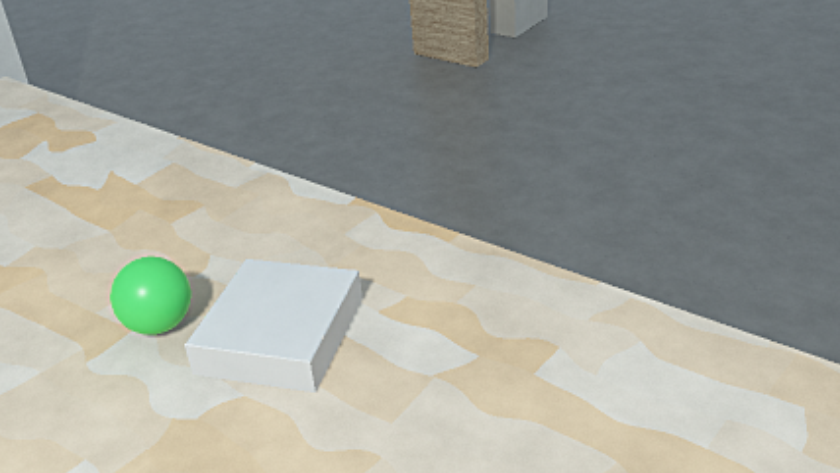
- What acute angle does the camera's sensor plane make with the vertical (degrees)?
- 34 degrees
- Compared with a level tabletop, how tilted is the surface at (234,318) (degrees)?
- 0 degrees
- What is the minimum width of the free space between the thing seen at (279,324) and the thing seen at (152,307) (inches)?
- 0.9 inches
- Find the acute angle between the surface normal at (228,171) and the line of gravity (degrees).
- 0 degrees
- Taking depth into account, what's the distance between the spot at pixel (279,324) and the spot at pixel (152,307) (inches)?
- 3.6 inches
